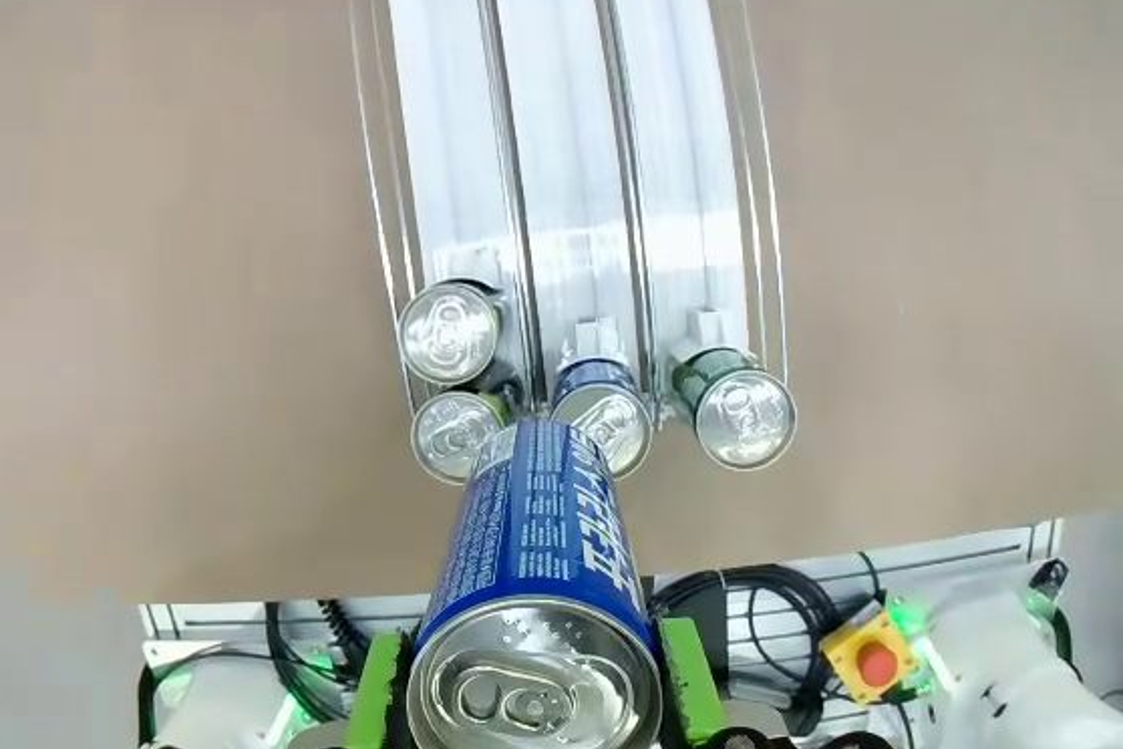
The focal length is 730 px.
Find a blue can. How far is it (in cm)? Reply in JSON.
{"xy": [534, 695], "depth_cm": 12.8}
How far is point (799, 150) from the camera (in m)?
0.424
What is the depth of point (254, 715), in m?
0.712
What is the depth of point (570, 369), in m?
0.414
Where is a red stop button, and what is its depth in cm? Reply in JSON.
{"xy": [878, 665], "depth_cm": 58.1}
